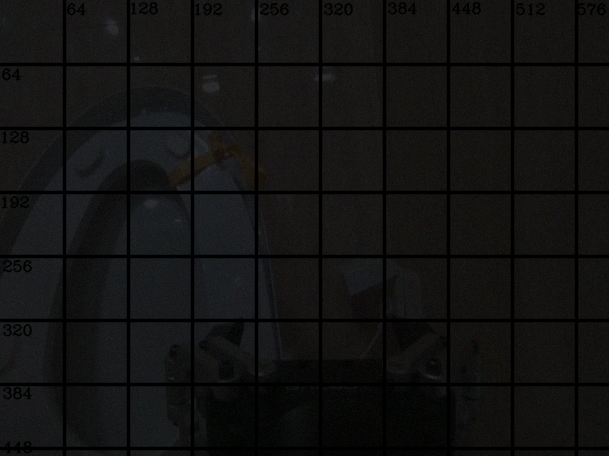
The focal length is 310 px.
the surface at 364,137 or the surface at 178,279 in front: the surface at 178,279
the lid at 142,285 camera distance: 452 millimeters
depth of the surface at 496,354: 477 millimeters
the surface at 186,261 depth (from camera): 460 millimeters
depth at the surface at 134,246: 459 millimeters
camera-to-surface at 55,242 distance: 411 millimeters
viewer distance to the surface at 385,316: 712 millimeters
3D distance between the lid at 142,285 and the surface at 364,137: 554 millimeters
